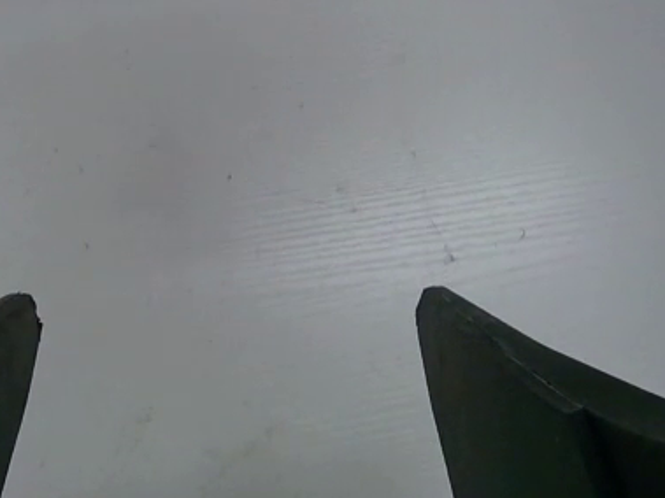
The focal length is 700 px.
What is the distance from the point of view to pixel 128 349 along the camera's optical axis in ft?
1.183

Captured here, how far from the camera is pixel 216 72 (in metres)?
0.381

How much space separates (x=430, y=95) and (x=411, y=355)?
13.8cm

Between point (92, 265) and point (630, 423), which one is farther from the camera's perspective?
point (92, 265)

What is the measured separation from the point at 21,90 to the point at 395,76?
0.703 feet

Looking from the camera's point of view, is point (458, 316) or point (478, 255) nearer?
point (458, 316)

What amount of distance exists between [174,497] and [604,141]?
0.939 feet

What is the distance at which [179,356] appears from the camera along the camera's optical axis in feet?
1.180

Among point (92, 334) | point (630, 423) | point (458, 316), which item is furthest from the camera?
point (92, 334)

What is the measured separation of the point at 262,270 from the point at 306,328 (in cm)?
3.8

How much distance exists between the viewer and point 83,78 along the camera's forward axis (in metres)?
0.382

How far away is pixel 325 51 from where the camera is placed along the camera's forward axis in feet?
1.254

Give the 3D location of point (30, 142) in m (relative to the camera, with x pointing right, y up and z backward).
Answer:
(-0.172, 0.060, -0.377)

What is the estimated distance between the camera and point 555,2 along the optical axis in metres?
0.384

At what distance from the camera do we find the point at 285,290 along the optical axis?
364mm

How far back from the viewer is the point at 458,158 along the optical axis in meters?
0.373

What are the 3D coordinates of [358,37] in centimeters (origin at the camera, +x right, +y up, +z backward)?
(1.4, 11.7, -38.3)

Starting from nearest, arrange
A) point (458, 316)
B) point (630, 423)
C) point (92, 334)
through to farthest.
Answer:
point (630, 423)
point (458, 316)
point (92, 334)

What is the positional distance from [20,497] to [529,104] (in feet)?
1.107

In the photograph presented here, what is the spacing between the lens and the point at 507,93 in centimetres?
37.7

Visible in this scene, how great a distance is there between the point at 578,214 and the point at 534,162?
3.4 cm

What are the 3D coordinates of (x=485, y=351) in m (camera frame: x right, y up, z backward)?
(0.023, -0.016, -0.111)

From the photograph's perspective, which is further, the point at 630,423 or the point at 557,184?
the point at 557,184
